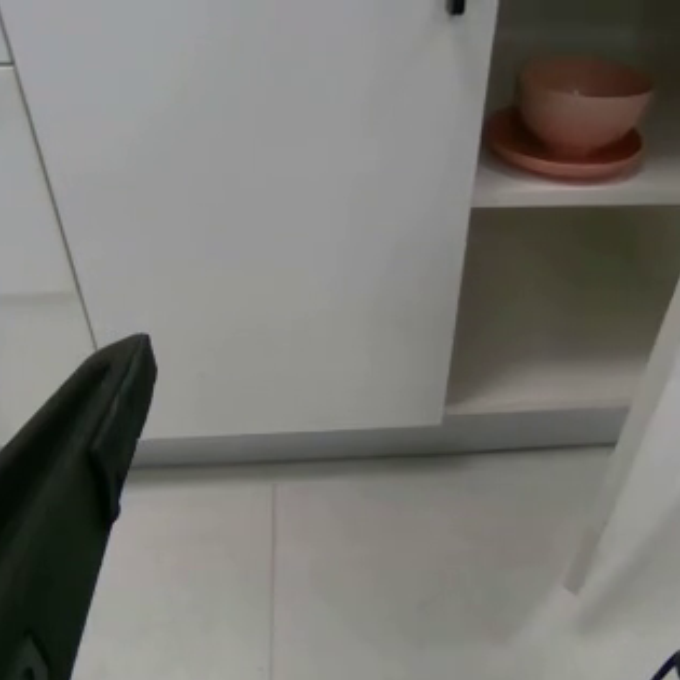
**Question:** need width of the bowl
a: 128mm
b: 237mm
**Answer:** a: 128mm

